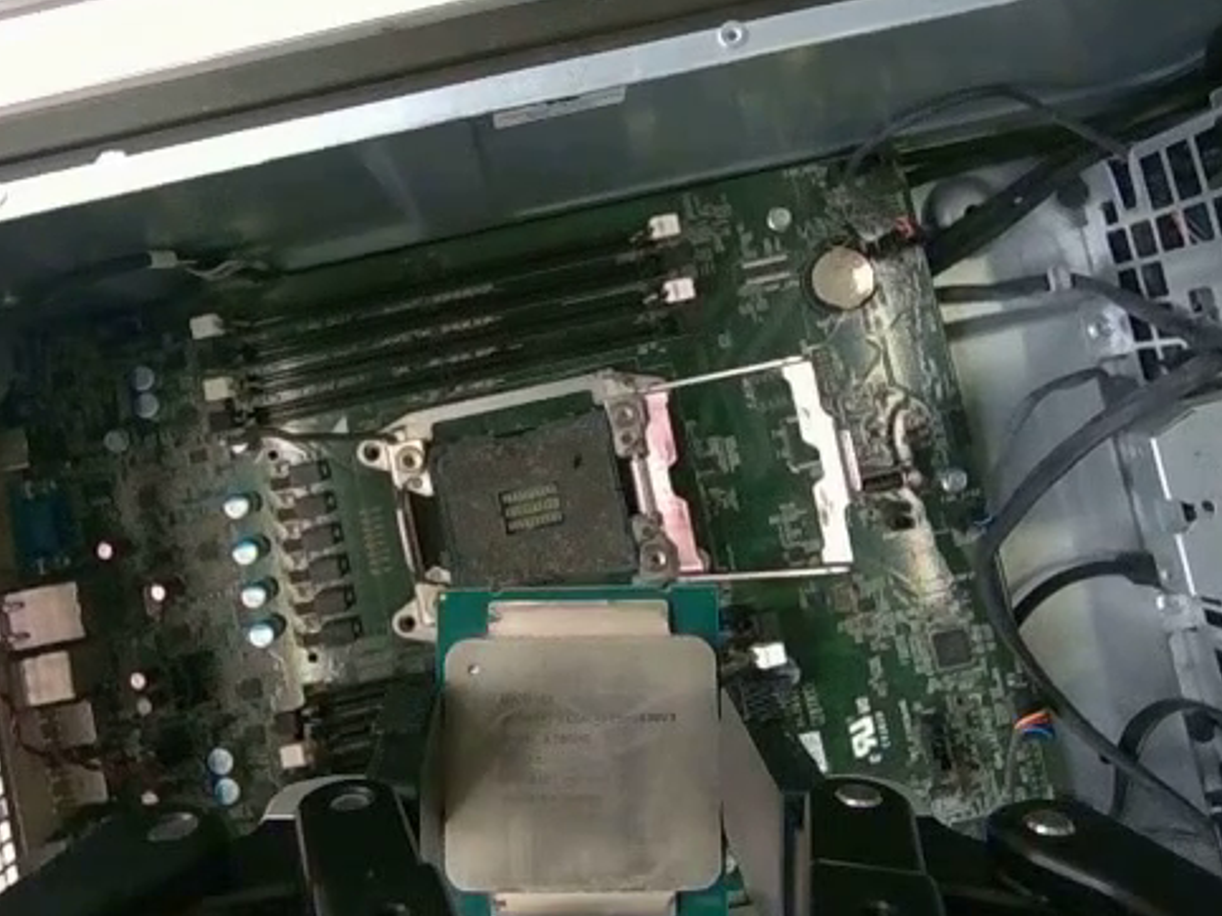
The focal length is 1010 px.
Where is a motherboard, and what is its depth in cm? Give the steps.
Position in the image: (691, 385)
Opposite edges: (7, 639), (973, 478)
Apparent size = √((973 - 7)² + (639 - 478)²) = 979 px
Actual size ≈ 30.1 cm
Distance = focal length · actual size / apparent size = 1010 · 30.1 / 979 = 31.1 cm
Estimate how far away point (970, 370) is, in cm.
33.8
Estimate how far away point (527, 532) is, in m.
0.319
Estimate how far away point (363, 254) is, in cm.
32.9
